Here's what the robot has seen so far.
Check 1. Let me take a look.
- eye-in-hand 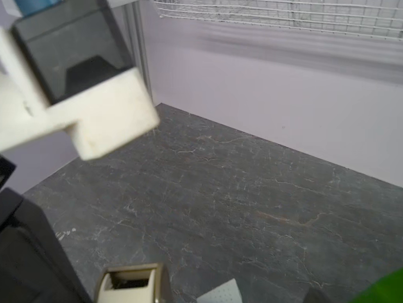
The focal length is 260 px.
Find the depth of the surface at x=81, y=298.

4.3 in

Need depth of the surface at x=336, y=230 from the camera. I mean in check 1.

17.1 in

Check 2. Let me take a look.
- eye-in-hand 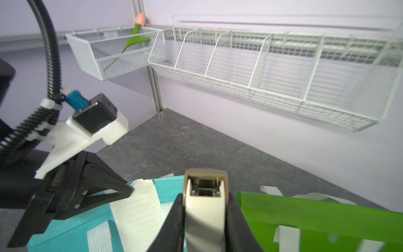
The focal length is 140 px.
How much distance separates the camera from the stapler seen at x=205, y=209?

3.0 in

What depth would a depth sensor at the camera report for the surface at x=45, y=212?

5.1 in

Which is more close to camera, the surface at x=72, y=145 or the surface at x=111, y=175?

the surface at x=72, y=145

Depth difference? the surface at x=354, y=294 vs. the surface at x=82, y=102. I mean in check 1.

11.1 in

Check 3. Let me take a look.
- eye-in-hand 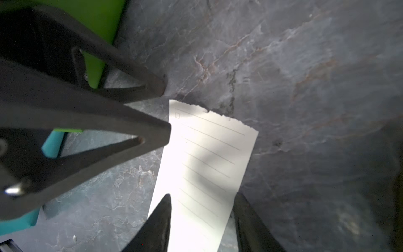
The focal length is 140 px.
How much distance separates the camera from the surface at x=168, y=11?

5.0 in

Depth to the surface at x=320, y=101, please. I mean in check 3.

3.0 in

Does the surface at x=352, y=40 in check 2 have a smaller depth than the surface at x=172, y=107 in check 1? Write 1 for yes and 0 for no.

1

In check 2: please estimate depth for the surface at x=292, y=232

7.6 in

